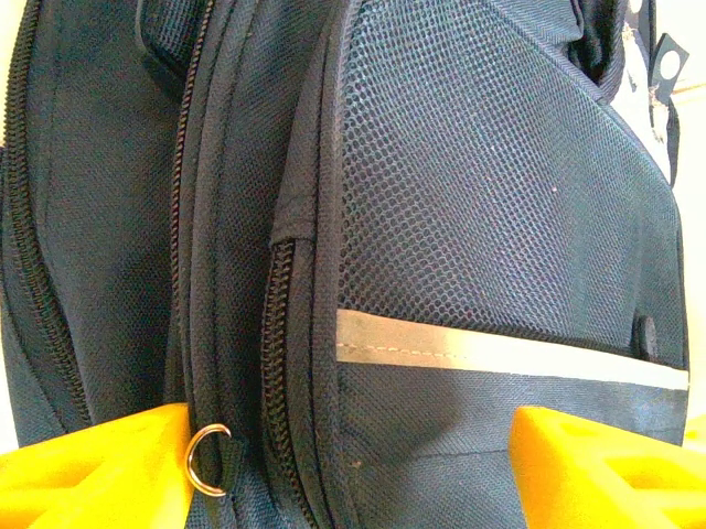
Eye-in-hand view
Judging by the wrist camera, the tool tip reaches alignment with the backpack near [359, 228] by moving up.
